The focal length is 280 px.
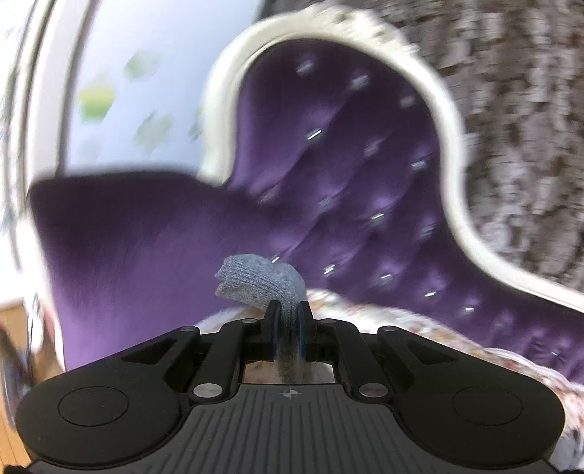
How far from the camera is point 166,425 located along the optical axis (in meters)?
0.046

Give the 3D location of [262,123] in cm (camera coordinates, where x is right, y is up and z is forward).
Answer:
(-4.4, 17.1, 39.9)

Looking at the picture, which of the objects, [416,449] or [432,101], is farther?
[432,101]

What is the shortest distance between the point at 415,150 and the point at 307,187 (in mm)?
210

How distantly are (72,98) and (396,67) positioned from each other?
0.553 meters

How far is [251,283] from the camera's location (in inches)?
5.37

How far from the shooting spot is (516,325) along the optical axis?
0.430 m

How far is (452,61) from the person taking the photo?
42.2 centimetres

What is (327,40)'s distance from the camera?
1.308 feet

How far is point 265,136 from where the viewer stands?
1.334 ft

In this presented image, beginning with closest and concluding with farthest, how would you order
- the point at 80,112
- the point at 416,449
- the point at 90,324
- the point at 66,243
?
the point at 416,449 → the point at 66,243 → the point at 90,324 → the point at 80,112

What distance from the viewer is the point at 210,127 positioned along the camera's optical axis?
389 mm

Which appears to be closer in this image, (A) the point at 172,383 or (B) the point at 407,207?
(A) the point at 172,383

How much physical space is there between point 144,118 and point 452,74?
591mm

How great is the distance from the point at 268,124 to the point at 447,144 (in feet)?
1.119

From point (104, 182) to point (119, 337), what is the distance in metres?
0.161

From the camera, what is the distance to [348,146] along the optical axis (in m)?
0.442

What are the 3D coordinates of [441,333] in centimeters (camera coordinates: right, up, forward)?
(26.9, -17.0, 42.9)

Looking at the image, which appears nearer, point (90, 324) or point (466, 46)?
point (90, 324)

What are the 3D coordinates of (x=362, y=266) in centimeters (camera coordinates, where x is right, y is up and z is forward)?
(13.0, -5.4, 50.7)

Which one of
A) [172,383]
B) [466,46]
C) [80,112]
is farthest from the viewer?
[466,46]

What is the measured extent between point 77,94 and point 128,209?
0.233 m

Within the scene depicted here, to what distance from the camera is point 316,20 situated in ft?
1.261
